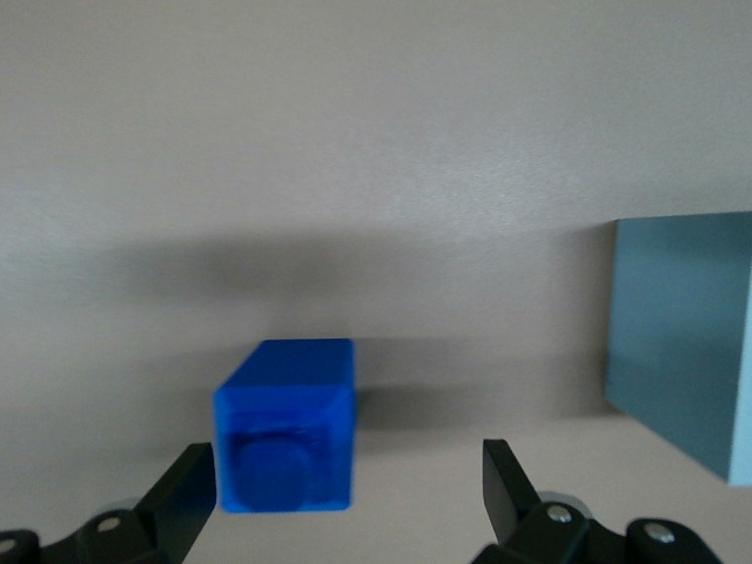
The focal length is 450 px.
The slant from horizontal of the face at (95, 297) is 0°.
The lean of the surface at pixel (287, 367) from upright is 0°.
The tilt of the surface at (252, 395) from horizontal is 60°.
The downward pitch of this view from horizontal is 84°.
